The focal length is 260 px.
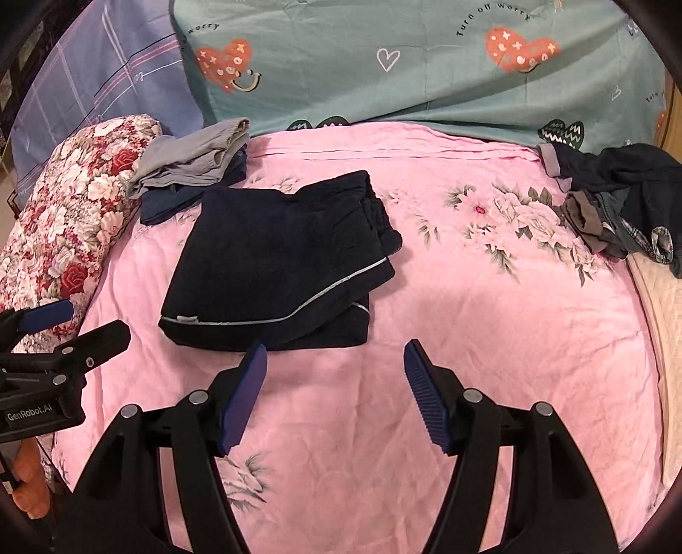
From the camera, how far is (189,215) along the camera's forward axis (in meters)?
0.41

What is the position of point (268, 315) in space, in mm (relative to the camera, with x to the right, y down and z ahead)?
(-65, 33, 245)

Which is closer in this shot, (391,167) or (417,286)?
(417,286)

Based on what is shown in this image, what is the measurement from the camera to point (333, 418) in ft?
0.71

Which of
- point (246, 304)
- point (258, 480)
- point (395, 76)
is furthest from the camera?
point (395, 76)

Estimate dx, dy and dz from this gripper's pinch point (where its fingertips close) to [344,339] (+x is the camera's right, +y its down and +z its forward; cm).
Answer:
(0.6, 1.9, 12.1)

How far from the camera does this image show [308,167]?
17.07 inches

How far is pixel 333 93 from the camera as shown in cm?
43.1

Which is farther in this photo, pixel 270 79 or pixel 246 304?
pixel 270 79

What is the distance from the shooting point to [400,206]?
14.13 inches

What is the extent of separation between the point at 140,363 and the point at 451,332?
0.38 meters

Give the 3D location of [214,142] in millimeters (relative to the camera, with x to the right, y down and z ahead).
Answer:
(-199, -224, 354)

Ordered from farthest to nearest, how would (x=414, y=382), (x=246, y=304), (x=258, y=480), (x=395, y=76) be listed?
(x=395, y=76)
(x=246, y=304)
(x=258, y=480)
(x=414, y=382)

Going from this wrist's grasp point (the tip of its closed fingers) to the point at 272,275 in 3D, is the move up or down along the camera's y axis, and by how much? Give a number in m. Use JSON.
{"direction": "up", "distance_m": 0.042}

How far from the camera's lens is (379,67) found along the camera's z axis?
0.37 meters

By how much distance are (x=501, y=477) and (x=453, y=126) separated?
0.55m

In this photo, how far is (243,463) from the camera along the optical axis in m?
0.19

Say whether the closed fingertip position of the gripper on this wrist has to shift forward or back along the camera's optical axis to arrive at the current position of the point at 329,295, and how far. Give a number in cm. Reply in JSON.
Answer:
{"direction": "forward", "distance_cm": 11.1}

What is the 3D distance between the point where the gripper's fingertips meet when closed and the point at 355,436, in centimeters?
12.6

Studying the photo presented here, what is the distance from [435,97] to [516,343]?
43.4 cm

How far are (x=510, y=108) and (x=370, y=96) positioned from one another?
280mm

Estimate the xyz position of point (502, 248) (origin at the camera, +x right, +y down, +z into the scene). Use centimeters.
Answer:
(22.0, -4.3, 30.4)

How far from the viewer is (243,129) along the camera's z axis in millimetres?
394

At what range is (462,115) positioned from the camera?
39.3 cm

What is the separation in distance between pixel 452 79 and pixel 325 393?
21.04 inches

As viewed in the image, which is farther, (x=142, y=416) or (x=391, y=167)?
(x=391, y=167)

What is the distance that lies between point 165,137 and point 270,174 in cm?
28.9
